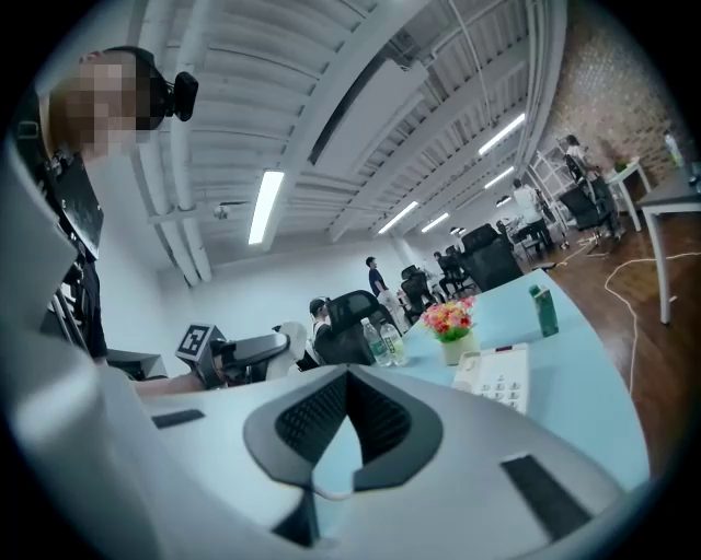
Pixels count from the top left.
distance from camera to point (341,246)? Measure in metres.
~4.00 m

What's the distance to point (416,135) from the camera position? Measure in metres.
~2.01 m

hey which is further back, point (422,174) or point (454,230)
Point (454,230)

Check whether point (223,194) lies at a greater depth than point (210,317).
Nope

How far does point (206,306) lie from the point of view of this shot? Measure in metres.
~2.16 m

